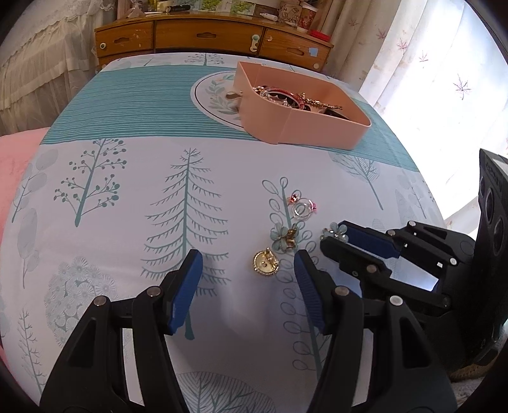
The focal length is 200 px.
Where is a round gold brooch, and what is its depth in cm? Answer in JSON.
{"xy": [266, 264], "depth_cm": 13.2}
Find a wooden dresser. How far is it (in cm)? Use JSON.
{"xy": [210, 35], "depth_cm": 62.4}
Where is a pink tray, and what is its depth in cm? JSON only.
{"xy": [317, 130], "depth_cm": 20.2}
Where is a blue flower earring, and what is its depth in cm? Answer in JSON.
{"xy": [283, 237], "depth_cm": 15.0}
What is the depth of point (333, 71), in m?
0.787
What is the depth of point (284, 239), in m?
0.149
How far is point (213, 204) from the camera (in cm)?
15.4
